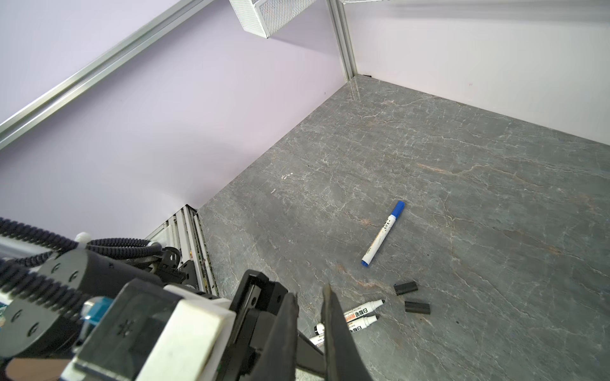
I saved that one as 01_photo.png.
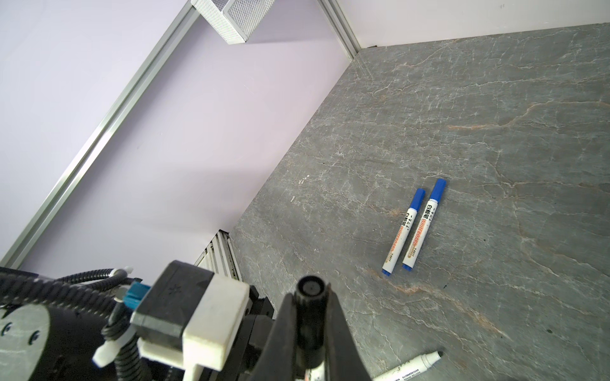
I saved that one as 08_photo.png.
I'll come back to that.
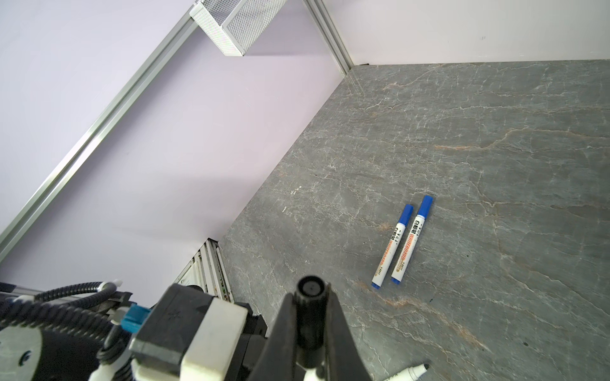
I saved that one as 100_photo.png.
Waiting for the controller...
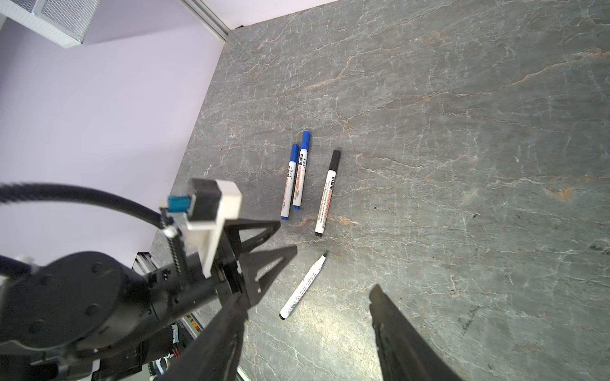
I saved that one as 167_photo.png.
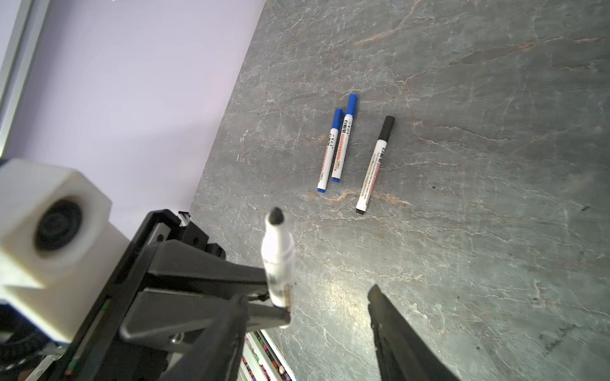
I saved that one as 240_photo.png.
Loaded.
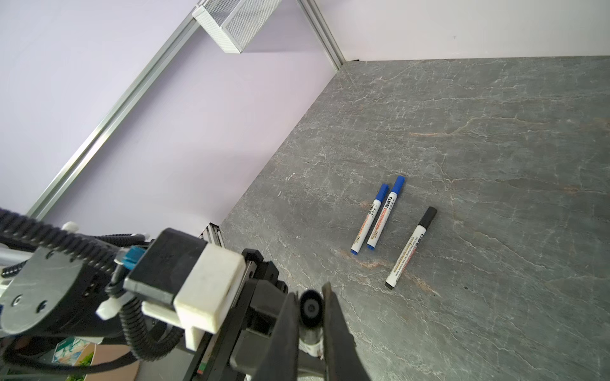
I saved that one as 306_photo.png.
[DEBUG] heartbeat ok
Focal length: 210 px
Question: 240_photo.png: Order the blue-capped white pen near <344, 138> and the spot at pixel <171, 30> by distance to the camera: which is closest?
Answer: The blue-capped white pen near <344, 138>.

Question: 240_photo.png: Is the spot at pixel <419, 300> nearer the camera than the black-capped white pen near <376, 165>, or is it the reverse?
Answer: The spot at pixel <419, 300>.

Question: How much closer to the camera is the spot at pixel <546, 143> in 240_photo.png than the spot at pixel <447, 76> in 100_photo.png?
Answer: 9.7 inches.

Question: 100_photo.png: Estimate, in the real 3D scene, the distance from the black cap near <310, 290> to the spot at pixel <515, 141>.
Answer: Approximately 15.7 inches.

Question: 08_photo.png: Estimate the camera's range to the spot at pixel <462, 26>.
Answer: Approximately 17.0 inches.

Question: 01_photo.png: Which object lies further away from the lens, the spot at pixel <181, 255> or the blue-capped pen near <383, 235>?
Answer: The spot at pixel <181, 255>.

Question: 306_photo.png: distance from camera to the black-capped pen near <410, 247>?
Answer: Approximately 13.0 inches.

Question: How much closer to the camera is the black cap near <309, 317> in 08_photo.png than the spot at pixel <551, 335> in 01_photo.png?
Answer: 7.2 inches.

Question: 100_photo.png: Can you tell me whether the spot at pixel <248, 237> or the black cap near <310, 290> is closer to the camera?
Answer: The black cap near <310, 290>.

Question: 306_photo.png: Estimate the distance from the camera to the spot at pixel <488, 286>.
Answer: Approximately 10.5 inches.

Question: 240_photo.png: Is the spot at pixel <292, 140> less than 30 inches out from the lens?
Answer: Yes.

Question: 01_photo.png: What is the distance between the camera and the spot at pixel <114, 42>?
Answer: Approximately 17.6 inches.

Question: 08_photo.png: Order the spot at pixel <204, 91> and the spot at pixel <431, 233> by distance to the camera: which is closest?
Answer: The spot at pixel <431, 233>.

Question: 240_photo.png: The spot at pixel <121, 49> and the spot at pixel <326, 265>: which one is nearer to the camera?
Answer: The spot at pixel <326, 265>.

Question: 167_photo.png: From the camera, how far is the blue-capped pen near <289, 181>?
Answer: Approximately 15.8 inches.

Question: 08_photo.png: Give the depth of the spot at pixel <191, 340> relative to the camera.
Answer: Approximately 3.8 inches.

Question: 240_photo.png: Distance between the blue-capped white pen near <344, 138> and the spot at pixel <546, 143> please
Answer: Approximately 8.8 inches.

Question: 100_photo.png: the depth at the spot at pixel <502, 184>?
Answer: Approximately 12.0 inches.

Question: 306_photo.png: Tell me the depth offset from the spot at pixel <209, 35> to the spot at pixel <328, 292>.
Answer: Approximately -19.1 inches.

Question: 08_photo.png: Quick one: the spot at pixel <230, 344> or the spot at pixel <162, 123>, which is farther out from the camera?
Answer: The spot at pixel <162, 123>.

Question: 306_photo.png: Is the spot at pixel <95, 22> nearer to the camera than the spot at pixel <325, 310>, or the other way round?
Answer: The spot at pixel <325, 310>.

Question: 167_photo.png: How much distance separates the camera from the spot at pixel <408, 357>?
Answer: Approximately 2.4 inches.

